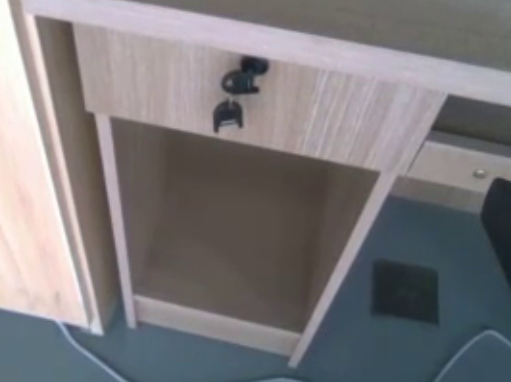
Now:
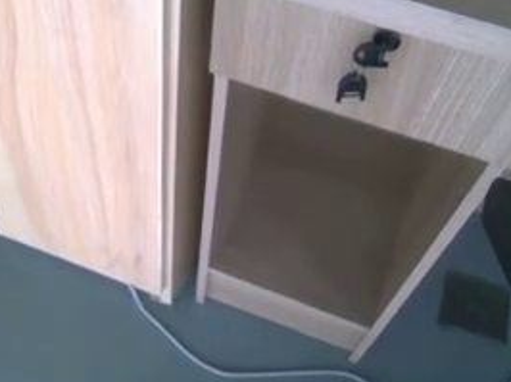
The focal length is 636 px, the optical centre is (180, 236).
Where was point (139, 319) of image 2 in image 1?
[72, 354]
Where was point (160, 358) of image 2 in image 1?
out of view
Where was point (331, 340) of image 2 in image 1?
[267, 348]
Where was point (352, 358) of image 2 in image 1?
[291, 363]
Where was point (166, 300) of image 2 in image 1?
[97, 331]
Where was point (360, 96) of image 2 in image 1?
[238, 123]
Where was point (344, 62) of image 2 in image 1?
[216, 91]
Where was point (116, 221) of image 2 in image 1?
[26, 264]
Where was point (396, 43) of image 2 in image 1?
[264, 68]
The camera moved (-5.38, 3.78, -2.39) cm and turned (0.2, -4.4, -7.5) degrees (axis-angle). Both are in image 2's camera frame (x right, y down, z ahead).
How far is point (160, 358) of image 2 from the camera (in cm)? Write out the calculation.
Match in image 1: out of view, so can't triangulate
Depth ≈ 105.7 cm
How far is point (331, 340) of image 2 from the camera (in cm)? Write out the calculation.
Match in image 1: (267, 348)
Lens distortion: small
Without the rotation = (267, 348) rotated by (-0.2, 4.4, 7.5) degrees = (301, 365)
Parallax in x = 301 - 331 = -30 px
Pixels from centre = 301 - 180 = 121 px
Depth = (focal length · move right - pixels from centre · move ahead) / parallax = (636 · (-5.38) - 121 · (-2.39)) / (-30) = (-3421.68 - (-289.19)) / (-30) = -3132.49 / (-30) = 104.4 cm
